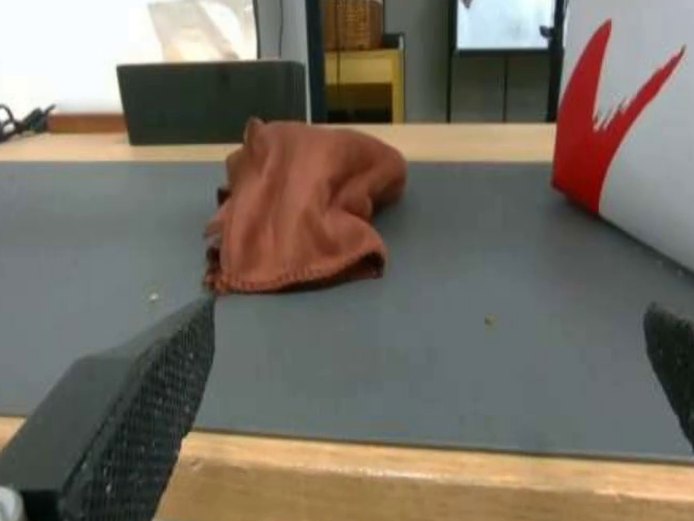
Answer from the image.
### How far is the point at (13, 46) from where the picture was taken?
88.4 centimetres

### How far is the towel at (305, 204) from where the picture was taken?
29.5 centimetres

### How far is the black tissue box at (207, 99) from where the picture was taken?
68.7 centimetres

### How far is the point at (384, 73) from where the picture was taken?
231.2 centimetres

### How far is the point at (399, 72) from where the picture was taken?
233.8 centimetres

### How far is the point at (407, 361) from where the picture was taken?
21.0 centimetres

